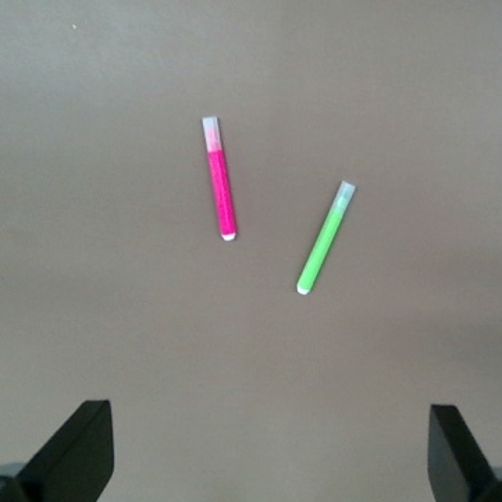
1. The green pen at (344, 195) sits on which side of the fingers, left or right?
right
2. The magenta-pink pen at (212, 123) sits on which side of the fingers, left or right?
left
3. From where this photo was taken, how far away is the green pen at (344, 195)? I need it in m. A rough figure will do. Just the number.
0.58
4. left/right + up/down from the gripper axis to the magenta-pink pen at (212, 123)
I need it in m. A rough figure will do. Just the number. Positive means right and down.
(-0.09, -0.12)
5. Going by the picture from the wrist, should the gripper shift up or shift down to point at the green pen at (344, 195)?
up
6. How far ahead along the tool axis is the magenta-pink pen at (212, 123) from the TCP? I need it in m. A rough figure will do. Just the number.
0.42
